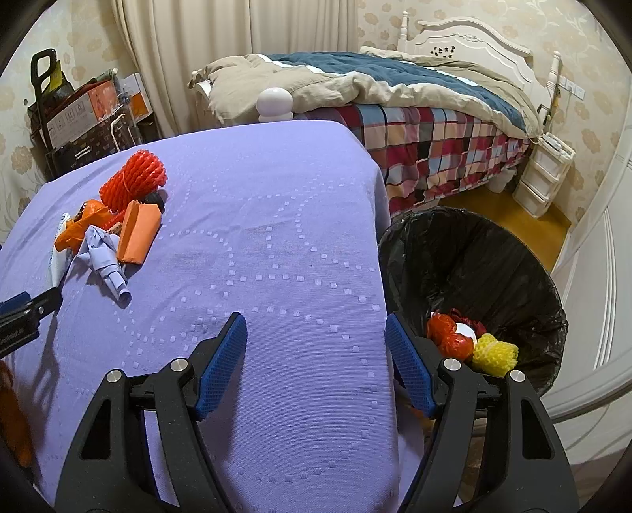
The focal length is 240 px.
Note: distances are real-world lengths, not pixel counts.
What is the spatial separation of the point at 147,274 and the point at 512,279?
0.430m

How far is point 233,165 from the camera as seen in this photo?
0.768 ft

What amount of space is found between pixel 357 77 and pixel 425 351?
0.493m

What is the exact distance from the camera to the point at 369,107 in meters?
0.451

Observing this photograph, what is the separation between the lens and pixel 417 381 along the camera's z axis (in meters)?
0.072

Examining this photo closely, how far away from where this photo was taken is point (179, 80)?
125.9 centimetres

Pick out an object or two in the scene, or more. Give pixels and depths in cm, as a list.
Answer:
- black-lined trash bin (474, 276): 31.9 cm
- bed (395, 99): 46.0 cm

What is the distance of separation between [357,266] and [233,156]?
0.196 meters

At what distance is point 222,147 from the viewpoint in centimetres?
26.8

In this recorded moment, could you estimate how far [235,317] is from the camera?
10.8 centimetres

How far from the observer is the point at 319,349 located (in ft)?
0.370

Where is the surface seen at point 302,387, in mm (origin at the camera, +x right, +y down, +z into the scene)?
(-6, 61, 100)

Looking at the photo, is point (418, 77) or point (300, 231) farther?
point (418, 77)

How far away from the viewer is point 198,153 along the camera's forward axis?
0.264 meters

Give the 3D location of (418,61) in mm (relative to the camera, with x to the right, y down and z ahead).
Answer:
(774, -1476, 1302)

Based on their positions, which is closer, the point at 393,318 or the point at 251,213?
the point at 393,318

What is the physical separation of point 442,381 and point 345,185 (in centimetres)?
17.0

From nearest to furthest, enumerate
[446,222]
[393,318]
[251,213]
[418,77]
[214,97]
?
[393,318] < [251,213] < [446,222] < [214,97] < [418,77]
